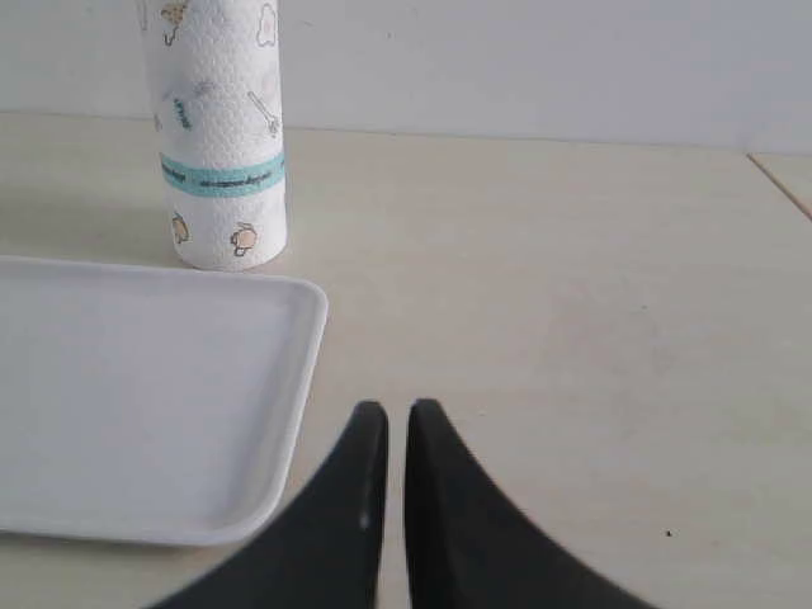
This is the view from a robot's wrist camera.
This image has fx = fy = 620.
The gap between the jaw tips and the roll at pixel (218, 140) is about 12.6 inches.
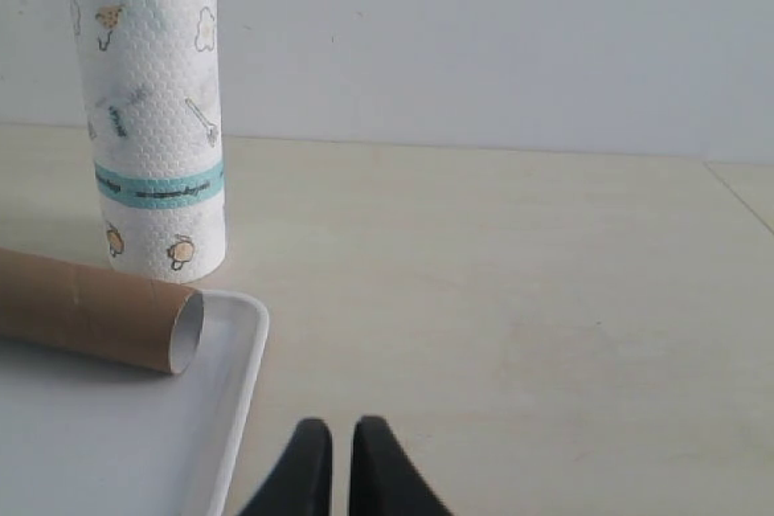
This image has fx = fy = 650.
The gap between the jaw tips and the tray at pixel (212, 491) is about 8.3 inches.
